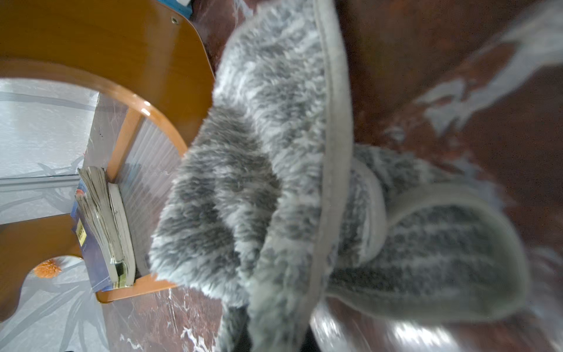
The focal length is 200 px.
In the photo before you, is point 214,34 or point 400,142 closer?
point 400,142

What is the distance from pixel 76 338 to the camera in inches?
23.69

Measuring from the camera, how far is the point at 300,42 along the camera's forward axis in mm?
86

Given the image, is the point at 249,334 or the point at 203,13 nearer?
the point at 249,334

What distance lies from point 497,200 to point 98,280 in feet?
1.594

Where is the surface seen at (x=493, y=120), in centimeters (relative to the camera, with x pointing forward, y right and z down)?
(6.7, 7.4, -1.8)

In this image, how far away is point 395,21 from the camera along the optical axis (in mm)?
82

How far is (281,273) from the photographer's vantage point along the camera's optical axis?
0.217ft

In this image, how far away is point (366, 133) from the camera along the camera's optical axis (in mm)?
91

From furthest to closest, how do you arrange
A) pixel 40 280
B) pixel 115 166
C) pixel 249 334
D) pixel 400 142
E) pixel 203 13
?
1. pixel 40 280
2. pixel 115 166
3. pixel 203 13
4. pixel 400 142
5. pixel 249 334

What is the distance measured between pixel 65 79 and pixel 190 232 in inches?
3.54

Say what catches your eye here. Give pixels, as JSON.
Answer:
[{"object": "grey striped cloth", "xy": [274, 152]}]

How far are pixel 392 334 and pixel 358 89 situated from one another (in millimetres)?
108

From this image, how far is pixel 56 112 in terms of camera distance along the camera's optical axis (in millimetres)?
456

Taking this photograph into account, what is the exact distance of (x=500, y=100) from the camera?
6.6cm

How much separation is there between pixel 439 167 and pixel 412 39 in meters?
0.049

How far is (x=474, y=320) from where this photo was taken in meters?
0.072

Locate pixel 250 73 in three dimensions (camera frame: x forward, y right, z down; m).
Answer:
(0.095, -0.012, -0.046)
